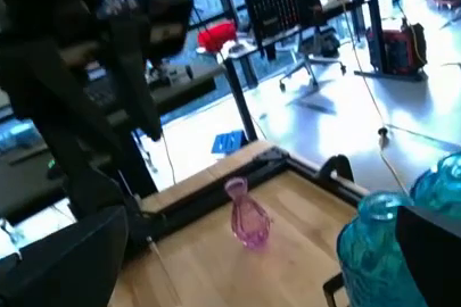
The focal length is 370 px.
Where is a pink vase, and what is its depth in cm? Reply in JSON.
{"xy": [250, 218], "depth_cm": 57.4}
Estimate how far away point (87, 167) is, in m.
0.596
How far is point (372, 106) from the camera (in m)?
2.865
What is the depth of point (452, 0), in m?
4.215
